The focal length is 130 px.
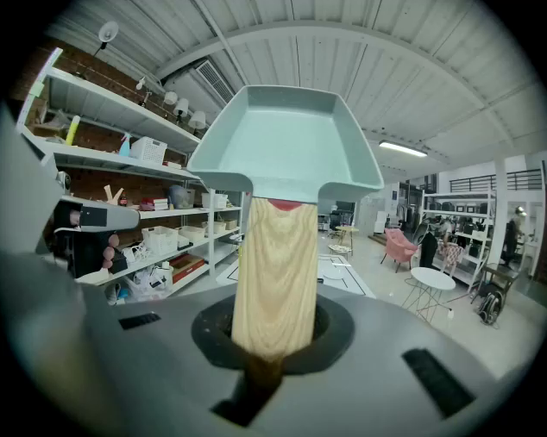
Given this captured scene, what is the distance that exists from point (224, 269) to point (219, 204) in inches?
43.64

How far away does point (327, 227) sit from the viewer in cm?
545.7

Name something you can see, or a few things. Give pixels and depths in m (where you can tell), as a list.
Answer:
- handle [273,283]
- pan [286,144]: 0.143 m

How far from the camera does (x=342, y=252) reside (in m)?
2.08

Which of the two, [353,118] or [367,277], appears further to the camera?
[367,277]

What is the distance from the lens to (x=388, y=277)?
75.50 inches

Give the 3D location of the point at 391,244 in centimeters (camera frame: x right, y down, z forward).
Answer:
(263.3, 60.0, 231.0)

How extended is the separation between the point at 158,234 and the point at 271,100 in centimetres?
180.3

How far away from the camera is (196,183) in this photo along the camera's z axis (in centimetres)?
212.9

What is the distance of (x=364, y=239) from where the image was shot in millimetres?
4819

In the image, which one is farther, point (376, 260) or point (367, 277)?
point (376, 260)

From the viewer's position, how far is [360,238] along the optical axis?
4987 millimetres

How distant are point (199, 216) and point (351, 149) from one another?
2739 mm

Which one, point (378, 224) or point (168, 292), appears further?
point (378, 224)

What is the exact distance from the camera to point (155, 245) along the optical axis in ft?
3.30

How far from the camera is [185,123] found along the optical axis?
1617 millimetres

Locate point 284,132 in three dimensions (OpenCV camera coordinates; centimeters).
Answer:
(1.4, -11.2, 15.0)

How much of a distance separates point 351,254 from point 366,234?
3065mm
